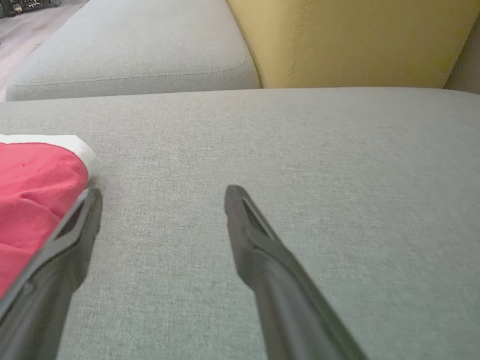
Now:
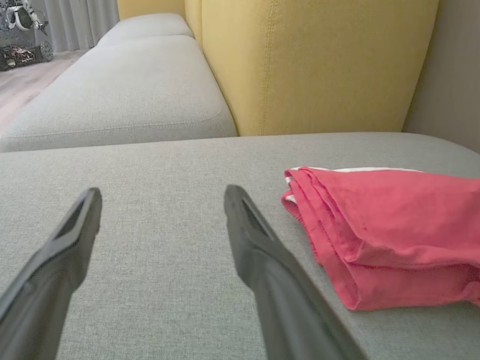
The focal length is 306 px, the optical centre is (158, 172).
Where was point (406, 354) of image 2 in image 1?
[457, 336]
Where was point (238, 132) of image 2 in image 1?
[261, 84]
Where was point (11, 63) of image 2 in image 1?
[17, 8]
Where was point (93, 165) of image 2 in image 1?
[105, 116]
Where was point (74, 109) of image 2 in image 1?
[84, 56]
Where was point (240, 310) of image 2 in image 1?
hidden
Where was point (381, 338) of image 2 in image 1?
[429, 318]
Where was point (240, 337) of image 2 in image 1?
hidden
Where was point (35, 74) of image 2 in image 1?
[43, 20]
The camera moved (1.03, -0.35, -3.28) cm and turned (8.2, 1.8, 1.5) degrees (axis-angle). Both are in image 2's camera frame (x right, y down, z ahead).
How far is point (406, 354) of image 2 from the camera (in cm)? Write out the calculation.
Same point in image 1: (457, 336)
Lens distortion: too large to triangulate
Depth ≈ 19.4 cm
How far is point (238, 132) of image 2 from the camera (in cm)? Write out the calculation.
Same point in image 1: (261, 84)
Lens distortion: small
Corrected for the turn = (261, 84) rotated by (-8.2, -1.8, -1.5) degrees = (246, 128)
Shift in x = 246 - 238 = 8 px, too small to triangulate
Depth ≈ 72.6 cm
